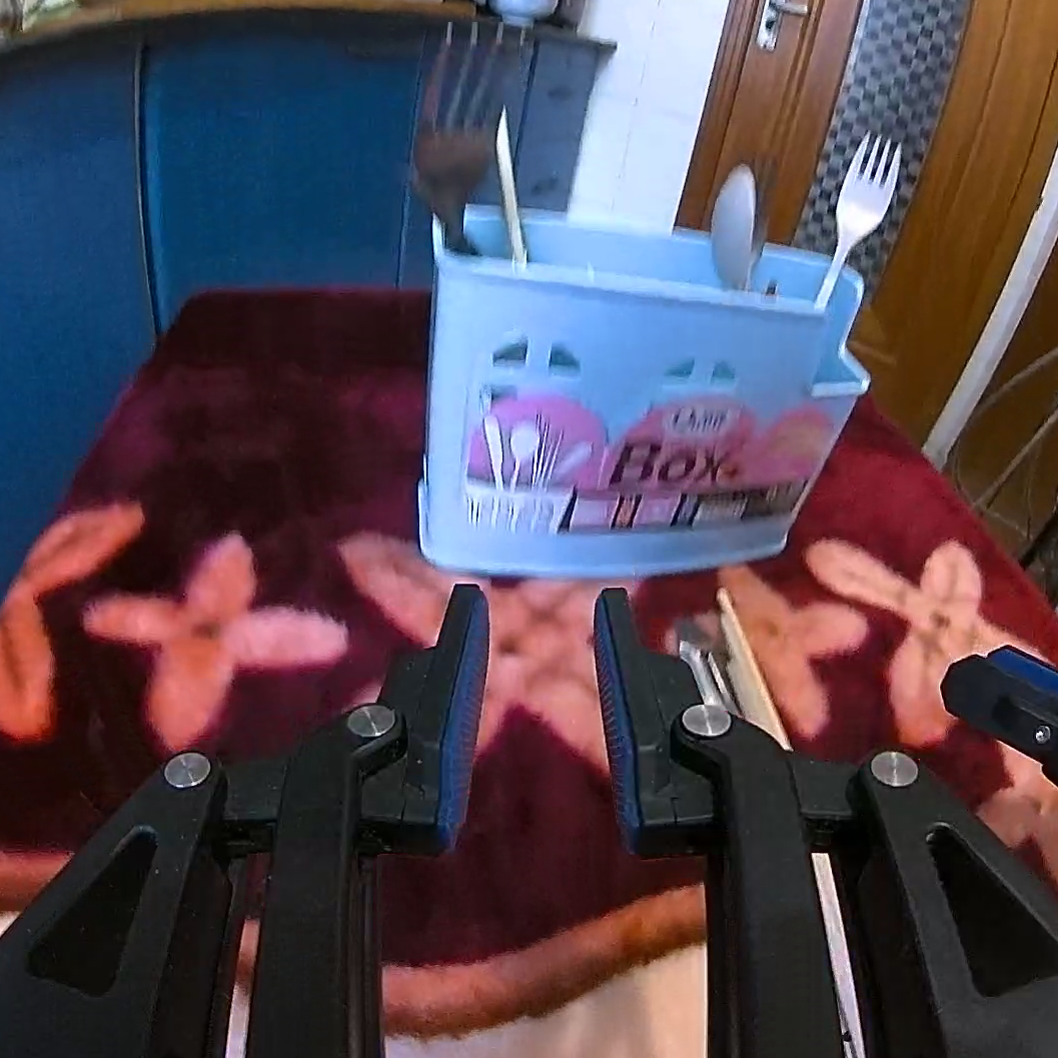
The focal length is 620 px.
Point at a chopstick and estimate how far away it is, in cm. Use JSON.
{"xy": [509, 187], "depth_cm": 22.2}
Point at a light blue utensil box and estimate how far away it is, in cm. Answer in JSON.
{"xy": [631, 422], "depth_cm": 22.4}
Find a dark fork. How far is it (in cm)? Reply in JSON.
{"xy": [447, 153], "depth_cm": 16.3}
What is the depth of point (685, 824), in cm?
6.5
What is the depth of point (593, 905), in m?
0.15
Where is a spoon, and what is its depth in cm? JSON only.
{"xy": [736, 221], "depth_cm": 22.7}
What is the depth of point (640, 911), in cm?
15.1
